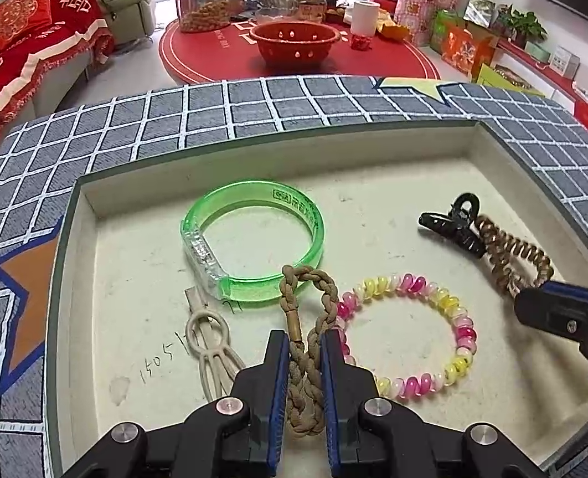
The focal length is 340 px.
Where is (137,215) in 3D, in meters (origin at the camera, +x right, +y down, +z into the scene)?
(-0.097, -0.015, 0.196)

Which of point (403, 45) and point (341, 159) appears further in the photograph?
point (403, 45)

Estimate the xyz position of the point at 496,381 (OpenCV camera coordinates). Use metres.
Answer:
(0.098, 0.068, 0.134)

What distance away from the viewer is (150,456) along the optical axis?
6.4cm

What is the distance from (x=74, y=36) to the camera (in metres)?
1.186

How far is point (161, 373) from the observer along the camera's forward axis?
0.446ft

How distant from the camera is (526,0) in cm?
147.5

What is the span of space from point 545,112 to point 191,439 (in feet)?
1.677

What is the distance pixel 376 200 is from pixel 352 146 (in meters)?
0.039

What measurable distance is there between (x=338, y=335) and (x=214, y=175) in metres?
0.128

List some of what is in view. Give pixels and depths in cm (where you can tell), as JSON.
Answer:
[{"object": "green bangle", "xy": [255, 245]}, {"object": "shallow cream tray", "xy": [412, 162], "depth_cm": 23.8}, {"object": "red colander", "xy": [294, 39]}, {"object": "beige knotted cord", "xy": [210, 345]}, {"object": "brown braided cord bracelet", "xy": [304, 317]}]

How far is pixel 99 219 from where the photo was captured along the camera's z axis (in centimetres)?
19.1

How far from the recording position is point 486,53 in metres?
1.668

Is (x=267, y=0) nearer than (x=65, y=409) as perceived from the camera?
No

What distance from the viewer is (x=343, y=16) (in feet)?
2.903

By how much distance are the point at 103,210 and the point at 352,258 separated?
0.500 feet

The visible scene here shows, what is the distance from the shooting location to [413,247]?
0.185 meters
